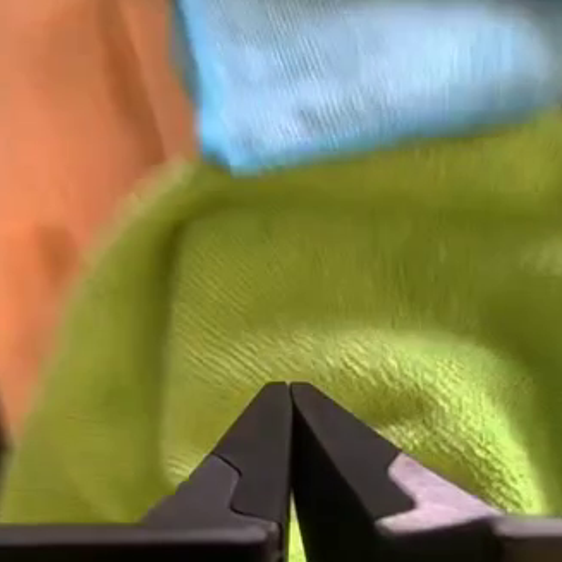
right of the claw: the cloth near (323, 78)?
Yes
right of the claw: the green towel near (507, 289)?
Yes
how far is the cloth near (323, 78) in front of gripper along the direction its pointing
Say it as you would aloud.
Two inches
